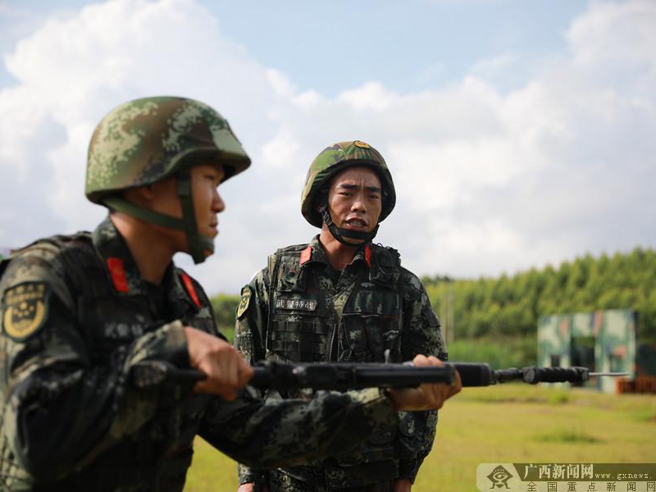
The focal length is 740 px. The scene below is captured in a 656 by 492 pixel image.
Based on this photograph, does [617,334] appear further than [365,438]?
Yes

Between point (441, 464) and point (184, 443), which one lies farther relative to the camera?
point (441, 464)

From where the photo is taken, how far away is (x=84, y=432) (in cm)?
233

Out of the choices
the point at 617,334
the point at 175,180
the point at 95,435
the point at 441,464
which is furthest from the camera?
the point at 617,334

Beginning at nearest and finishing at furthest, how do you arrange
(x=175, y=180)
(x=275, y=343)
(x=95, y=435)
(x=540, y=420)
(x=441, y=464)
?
(x=95, y=435)
(x=175, y=180)
(x=275, y=343)
(x=441, y=464)
(x=540, y=420)

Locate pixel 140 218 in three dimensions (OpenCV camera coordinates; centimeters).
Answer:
(-72, -11, 286)

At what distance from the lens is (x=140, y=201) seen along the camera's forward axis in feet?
9.61

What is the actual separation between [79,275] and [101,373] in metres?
0.43

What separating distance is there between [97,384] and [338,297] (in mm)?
2581

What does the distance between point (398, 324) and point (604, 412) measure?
71.0ft

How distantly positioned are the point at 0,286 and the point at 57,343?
34cm

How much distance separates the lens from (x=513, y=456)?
14.2 meters

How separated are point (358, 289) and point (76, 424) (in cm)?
273

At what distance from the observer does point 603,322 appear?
36.1 m

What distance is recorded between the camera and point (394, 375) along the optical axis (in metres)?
2.92

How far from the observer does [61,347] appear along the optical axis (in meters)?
2.43

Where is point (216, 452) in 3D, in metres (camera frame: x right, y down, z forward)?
(-2.11, 3.89, 13.97)

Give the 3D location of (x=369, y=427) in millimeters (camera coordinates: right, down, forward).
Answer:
(177, 777, 3180)

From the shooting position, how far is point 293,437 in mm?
3139

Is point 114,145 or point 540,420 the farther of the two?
point 540,420

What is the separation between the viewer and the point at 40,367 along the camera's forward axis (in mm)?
2335

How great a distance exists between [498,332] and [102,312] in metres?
50.2

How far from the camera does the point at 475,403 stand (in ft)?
92.6
